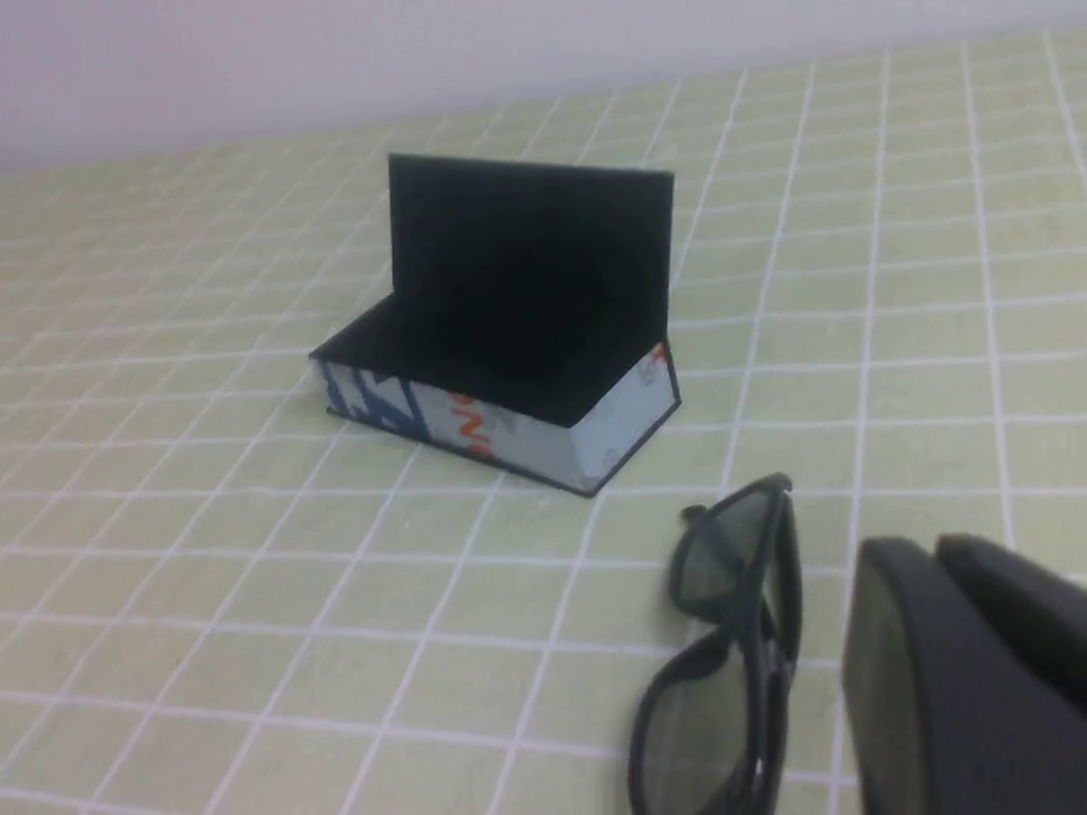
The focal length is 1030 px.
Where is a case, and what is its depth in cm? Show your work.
Position in the image: (510, 333)
Edges: (470, 457), (564, 166)
Apparent span = sqrt((564 - 470)**2 + (457 - 166)**2) = 306 px
Actual span ~ 13.4 cm
Depth = focal length * actual span / apparent span = 1030 * 13.4 / 306 = 45.1 cm
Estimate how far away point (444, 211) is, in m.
0.483
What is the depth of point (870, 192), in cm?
58.8
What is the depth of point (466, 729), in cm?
34.7
